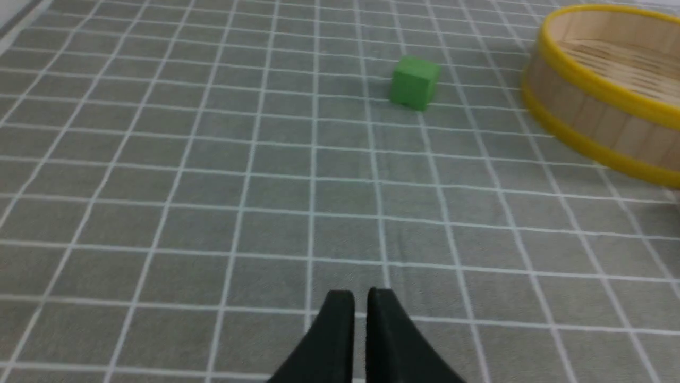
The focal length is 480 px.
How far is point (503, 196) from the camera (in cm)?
36.1
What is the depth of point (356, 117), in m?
0.408
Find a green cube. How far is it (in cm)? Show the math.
Location: (414, 82)
Edge pixels: (407, 107), (419, 59)
Span in the image = sqrt((419 - 407)**2 + (107 - 59)**2) = 49 px
Actual span ~ 4.2 cm
Depth = focal length * actual span / span in the image = 480 * 4.2 / 49 = 41.1 cm
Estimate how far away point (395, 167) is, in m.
0.367
